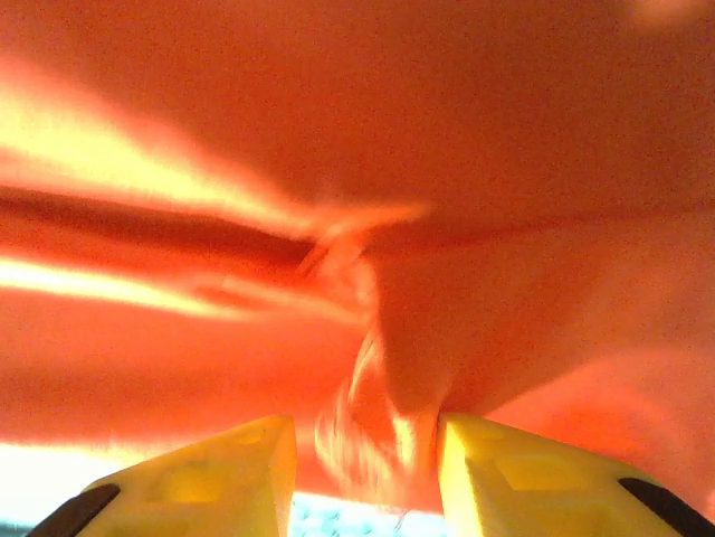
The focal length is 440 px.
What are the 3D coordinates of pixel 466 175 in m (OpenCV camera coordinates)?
(0.023, -0.020, 0.095)

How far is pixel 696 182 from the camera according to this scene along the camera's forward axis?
3.70 inches

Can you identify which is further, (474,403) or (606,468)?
(474,403)

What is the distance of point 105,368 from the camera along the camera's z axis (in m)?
0.130

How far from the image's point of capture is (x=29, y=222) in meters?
0.105

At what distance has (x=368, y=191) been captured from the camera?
0.098 meters

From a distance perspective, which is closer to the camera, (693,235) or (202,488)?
(202,488)

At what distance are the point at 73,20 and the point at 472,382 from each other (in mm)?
116

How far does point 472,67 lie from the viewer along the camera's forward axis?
0.278 feet

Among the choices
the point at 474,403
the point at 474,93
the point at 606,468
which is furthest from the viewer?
the point at 474,403

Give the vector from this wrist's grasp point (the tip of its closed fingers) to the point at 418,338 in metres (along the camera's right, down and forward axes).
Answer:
(0.013, -0.019, 0.013)

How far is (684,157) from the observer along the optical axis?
0.091 m

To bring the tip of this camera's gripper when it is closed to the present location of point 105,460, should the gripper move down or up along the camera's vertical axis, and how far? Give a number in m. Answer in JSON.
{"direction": "down", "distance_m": 0.029}

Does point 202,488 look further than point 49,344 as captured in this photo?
No

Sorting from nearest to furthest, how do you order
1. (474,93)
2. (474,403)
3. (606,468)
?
(606,468), (474,93), (474,403)

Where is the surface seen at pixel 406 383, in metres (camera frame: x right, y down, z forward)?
(0.011, 0.028, 0.107)

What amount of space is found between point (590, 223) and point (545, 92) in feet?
0.106

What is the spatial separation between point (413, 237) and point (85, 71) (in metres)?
0.076

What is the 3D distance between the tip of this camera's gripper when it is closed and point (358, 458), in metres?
0.032

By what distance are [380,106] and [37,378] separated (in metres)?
0.130

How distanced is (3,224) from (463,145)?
110mm

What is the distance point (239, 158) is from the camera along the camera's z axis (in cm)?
9.5

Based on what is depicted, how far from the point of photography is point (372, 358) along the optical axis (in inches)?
4.25

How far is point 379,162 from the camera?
9.5 centimetres

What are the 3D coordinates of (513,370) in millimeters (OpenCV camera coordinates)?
(39, 26, 112)

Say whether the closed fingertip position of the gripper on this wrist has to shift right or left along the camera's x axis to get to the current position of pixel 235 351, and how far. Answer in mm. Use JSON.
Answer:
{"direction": "left", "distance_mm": 37}

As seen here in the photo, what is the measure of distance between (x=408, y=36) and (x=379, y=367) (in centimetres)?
7.3
